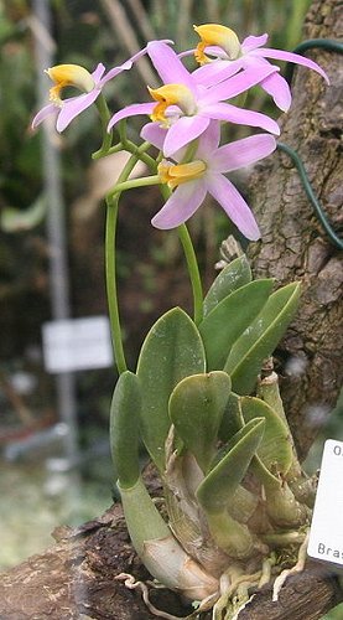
The distance from the camera to the pink orchid flower near (195, 101) comes out to 44.7 cm.
From the look of it, the green leaf near (165, 375) is 46.7 cm from the camera.
The distance from the pink orchid flower near (195, 101) to the green leaf near (165, 375) is 9.3 cm.
The distance separating the spot at (211, 134) and the green flower stem near (113, 267) is roughly 6.3 cm.
The green flower stem near (113, 267) sits 48.0 cm from the camera.
